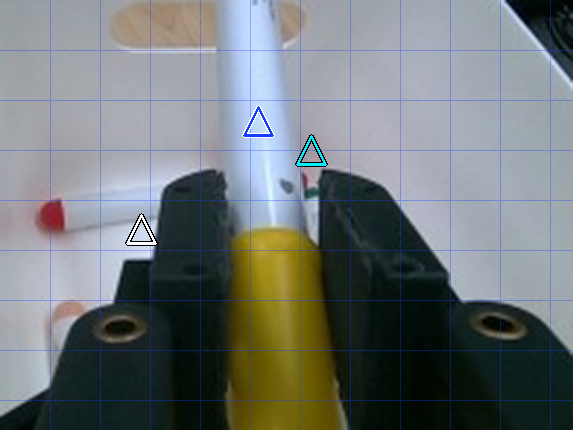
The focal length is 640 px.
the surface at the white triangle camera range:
30.2 centimetres
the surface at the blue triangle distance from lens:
13.3 centimetres
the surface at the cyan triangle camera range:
32.5 centimetres
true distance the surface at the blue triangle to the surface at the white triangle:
18.3 centimetres
